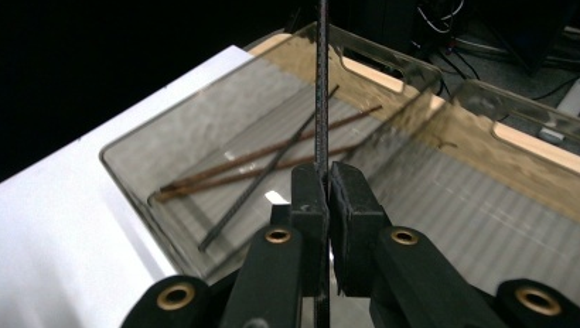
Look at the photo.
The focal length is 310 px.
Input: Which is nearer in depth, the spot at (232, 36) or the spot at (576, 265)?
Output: the spot at (576, 265)
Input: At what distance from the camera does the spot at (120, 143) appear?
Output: 10.2in
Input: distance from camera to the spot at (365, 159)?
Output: 9.1in
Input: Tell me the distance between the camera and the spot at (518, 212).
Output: 10.0in
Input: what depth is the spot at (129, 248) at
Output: 11.0in
